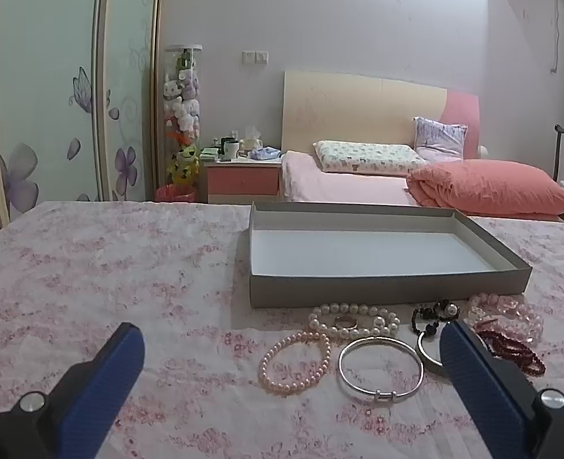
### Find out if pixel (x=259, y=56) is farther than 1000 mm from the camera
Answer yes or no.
yes

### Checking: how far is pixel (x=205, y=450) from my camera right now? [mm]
185

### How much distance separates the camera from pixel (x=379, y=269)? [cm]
40.7

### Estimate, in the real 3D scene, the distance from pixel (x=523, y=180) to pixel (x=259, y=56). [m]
1.779

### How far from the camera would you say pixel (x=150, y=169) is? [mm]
2322

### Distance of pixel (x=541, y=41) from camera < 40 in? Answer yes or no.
no

